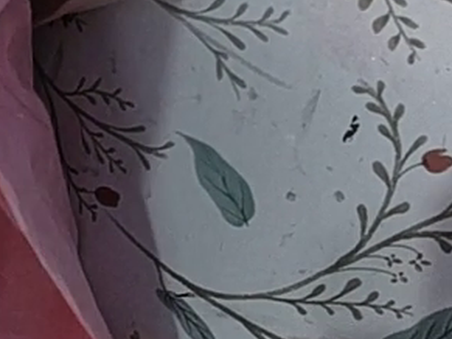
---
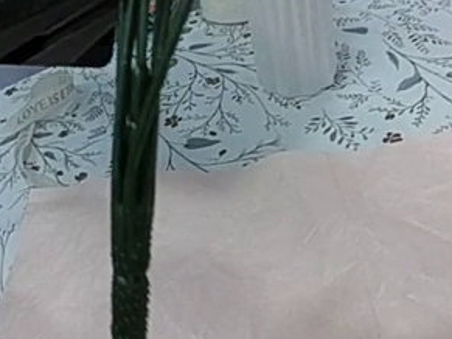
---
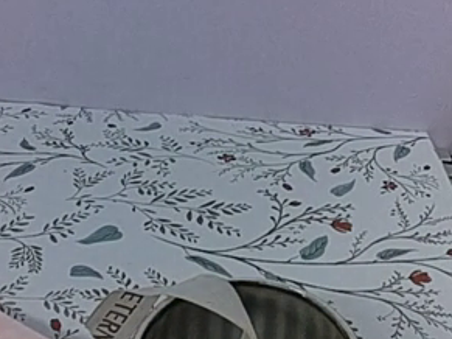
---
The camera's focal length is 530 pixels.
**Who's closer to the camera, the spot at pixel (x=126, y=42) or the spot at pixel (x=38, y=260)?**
The spot at pixel (x=38, y=260), I think.

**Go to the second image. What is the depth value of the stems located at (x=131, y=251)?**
Maybe 11.5 cm.

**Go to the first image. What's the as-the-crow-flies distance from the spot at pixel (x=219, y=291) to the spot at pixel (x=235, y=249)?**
Estimated: 1.2 cm.

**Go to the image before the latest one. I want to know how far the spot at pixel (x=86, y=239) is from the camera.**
Somewhere near 39.3 cm.

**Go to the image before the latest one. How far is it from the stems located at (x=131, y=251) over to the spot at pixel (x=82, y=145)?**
They're about 40.5 cm apart.

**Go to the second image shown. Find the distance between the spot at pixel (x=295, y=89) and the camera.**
I'd say 49.7 cm.

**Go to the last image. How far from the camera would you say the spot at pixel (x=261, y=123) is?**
Maybe 52.3 cm.

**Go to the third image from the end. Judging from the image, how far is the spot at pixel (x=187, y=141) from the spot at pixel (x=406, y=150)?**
Best guess: 5.3 cm.

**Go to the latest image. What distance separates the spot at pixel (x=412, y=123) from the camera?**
About 51.2 cm.

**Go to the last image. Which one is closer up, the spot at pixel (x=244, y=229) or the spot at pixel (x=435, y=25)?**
Looks like the spot at pixel (x=244, y=229).

